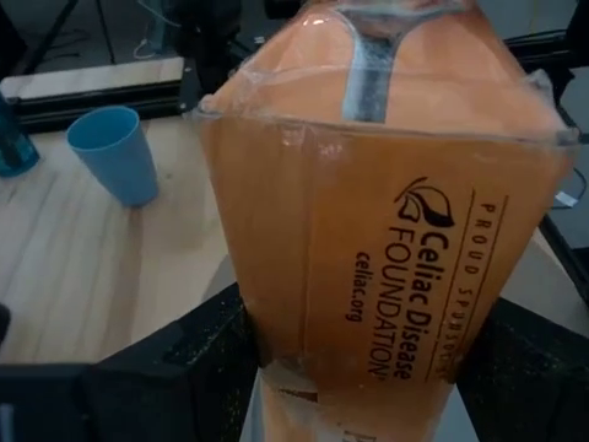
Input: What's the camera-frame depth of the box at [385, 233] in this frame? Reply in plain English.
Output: The camera sees the box at [385, 233] at a depth of 6.6 centimeters.
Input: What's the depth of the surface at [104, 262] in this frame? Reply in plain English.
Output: The camera sees the surface at [104, 262] at a depth of 45.7 centimeters.
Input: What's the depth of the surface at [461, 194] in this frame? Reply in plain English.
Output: The camera sees the surface at [461, 194] at a depth of 6.0 centimeters.
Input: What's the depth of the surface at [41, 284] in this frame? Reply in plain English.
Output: The camera sees the surface at [41, 284] at a depth of 44.7 centimeters.
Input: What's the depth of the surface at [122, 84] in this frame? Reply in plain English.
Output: The camera sees the surface at [122, 84] at a depth of 69.8 centimeters.
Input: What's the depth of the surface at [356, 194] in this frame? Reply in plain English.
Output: The camera sees the surface at [356, 194] at a depth of 6.4 centimeters.
